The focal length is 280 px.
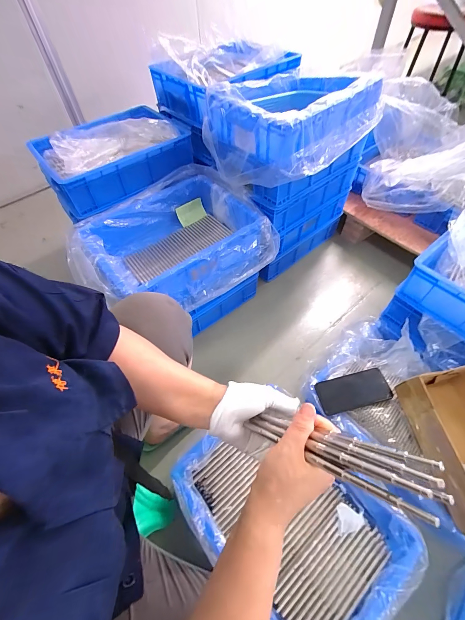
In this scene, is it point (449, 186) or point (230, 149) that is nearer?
point (230, 149)

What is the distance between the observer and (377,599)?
0.48 m

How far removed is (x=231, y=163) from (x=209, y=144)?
95 millimetres

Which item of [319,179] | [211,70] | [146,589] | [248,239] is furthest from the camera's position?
[211,70]

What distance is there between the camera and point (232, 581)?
0.24m

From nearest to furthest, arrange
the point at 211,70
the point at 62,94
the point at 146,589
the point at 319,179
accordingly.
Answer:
the point at 146,589 → the point at 319,179 → the point at 211,70 → the point at 62,94

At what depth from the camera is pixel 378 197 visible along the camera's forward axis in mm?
1032

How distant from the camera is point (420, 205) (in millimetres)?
955

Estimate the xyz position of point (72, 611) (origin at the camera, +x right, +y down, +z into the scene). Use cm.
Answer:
(-10.6, 19.9, 18.8)

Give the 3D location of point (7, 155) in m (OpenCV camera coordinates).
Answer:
(-1.120, -0.768, 1.419)

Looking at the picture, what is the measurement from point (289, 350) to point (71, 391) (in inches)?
28.06

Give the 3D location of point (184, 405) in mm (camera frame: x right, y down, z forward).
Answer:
(-58, 116, 347)

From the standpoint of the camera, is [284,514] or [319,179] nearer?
[284,514]

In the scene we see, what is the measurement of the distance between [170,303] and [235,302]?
19.29 inches

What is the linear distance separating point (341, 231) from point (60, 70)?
1.30m

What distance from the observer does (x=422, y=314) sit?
69.3cm

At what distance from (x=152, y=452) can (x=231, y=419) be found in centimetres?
48.0

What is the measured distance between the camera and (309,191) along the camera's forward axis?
844 millimetres

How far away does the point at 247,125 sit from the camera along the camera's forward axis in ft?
2.21

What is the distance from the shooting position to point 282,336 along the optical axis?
3.029 feet

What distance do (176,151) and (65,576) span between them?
92.6cm

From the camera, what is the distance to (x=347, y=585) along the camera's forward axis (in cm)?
50.8

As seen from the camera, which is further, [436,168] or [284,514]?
[436,168]
